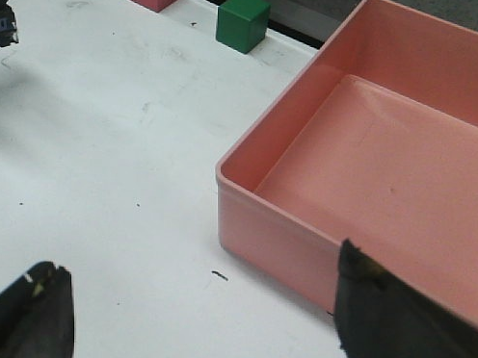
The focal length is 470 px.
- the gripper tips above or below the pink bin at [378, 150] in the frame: below
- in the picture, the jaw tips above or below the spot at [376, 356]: above
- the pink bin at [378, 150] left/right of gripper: right
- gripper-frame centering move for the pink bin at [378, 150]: 193 mm right, 95 mm down
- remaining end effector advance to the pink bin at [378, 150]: 384 mm
